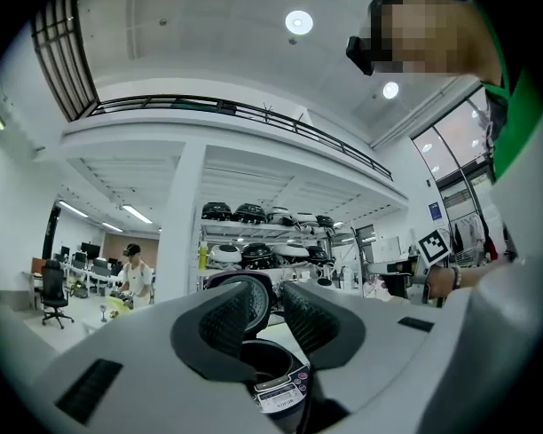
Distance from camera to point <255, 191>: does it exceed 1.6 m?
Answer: yes
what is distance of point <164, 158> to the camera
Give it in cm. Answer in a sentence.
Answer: The camera sees point <164, 158> at a depth of 156.4 cm.
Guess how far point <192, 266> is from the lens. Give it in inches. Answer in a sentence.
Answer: In camera coordinates, point <192, 266> has a depth of 37.2 in.
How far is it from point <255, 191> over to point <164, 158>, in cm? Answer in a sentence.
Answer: Measured point to point, point <255, 191> and point <164, 158> are 172.5 cm apart.
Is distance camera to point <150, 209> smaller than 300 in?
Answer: yes
